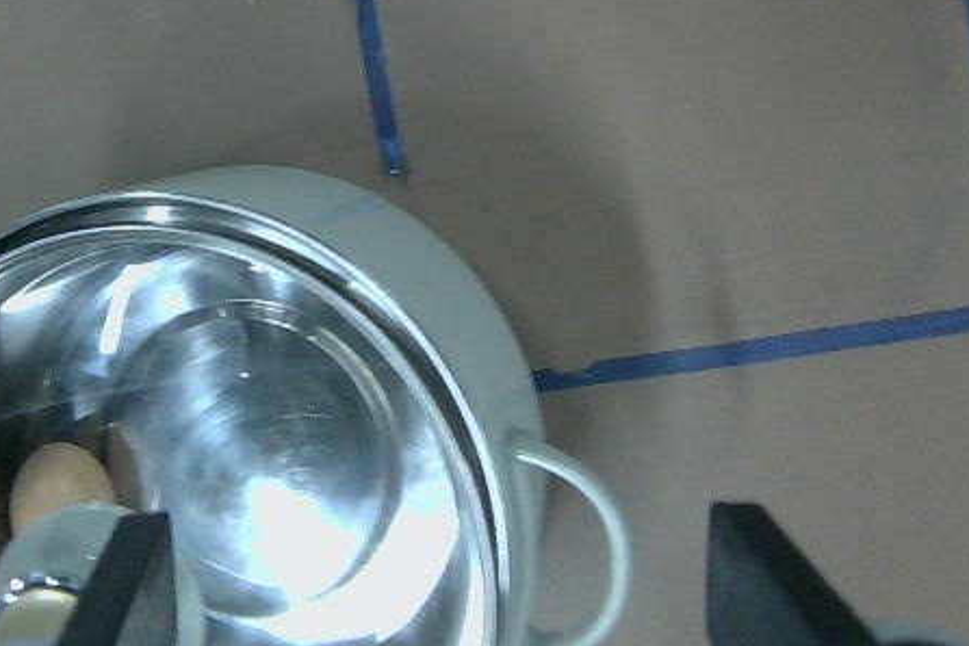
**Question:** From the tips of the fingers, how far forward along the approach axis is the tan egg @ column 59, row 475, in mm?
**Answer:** About 242 mm along the axis.

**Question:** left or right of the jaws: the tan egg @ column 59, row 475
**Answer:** I'd say left.

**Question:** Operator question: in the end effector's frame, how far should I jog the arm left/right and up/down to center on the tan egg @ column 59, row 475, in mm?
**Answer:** Go 135 mm left and 91 mm down.

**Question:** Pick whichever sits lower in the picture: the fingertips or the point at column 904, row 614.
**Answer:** In the picture, the point at column 904, row 614 appears lower than the fingertips.

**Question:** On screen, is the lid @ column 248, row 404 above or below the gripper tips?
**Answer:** The lid @ column 248, row 404 appears above the gripper tips in the picture.

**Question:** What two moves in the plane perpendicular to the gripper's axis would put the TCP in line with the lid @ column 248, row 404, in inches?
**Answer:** Go 2.4 in left and 2.7 in down.

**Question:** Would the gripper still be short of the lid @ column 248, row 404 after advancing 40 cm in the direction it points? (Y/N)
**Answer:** N

